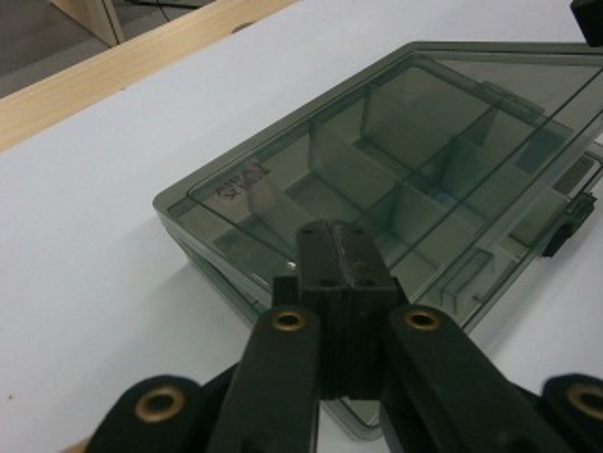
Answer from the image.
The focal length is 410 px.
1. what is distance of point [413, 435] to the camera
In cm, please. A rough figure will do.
6 cm.
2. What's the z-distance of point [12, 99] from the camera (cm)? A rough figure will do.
34 cm.
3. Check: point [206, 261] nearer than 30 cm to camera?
Yes.
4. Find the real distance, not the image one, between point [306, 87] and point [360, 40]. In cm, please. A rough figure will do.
8 cm.
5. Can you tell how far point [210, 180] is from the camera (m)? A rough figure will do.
0.21 m.
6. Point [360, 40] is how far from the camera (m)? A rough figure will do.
0.36 m.
